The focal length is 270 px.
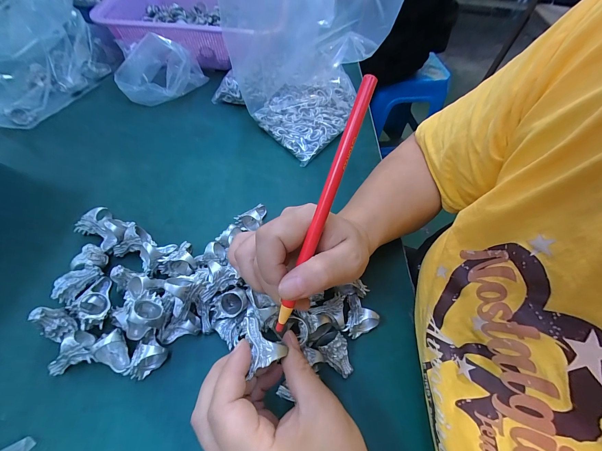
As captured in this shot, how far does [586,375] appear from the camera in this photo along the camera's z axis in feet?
0.41

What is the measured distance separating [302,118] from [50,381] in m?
0.40

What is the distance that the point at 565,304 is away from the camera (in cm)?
14.3

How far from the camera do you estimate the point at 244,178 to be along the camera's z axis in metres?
0.36

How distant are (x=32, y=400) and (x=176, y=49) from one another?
1.439 ft

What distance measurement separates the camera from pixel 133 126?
0.40 m

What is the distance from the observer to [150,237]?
0.978 feet

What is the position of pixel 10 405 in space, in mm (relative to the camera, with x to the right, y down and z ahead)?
(-239, 148, 218)

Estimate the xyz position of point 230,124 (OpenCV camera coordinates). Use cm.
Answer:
(-11.2, -16.1, 42.4)

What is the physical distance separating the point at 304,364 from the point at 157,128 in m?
0.40

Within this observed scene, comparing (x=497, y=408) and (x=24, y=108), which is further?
(x=24, y=108)

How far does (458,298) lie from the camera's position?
201mm

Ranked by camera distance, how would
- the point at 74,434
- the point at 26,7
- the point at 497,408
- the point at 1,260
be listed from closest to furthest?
the point at 497,408, the point at 74,434, the point at 1,260, the point at 26,7

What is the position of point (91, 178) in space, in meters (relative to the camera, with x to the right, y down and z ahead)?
(-0.279, -0.063, 0.354)

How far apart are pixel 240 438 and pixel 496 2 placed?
2.35 m

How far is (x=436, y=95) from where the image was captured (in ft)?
3.07

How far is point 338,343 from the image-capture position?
23.2 centimetres

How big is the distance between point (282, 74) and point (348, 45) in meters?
0.13

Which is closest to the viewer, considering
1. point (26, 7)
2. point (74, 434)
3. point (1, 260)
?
point (74, 434)

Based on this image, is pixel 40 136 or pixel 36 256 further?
pixel 40 136

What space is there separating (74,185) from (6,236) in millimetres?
88

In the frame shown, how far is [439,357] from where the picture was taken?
0.20 metres

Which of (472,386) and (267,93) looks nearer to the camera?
(472,386)
